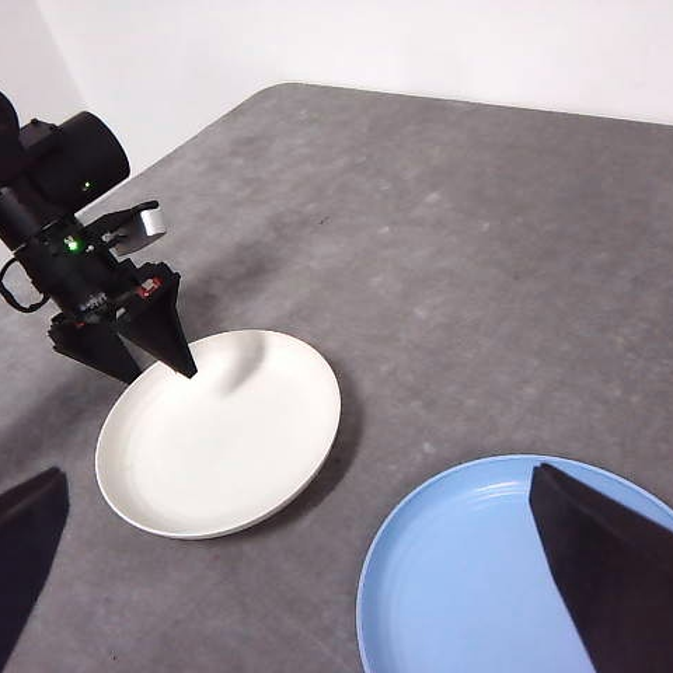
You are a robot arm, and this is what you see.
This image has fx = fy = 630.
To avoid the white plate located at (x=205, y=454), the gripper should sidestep right.
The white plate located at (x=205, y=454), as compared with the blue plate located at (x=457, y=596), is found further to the left in the image.
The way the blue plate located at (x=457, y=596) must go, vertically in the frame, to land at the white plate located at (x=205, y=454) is up.
